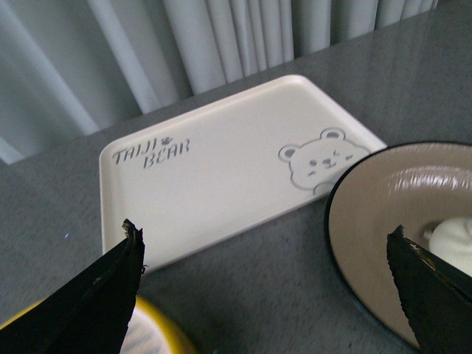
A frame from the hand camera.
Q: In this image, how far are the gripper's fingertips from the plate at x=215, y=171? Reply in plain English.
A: It's 33.2 cm.
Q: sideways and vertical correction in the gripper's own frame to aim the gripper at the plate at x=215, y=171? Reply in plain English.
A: Go 3.7 cm to the left and 13.3 cm down.
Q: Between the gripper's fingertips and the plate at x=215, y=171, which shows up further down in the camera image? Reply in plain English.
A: The gripper's fingertips are further down in the camera image.
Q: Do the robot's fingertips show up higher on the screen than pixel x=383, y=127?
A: No.
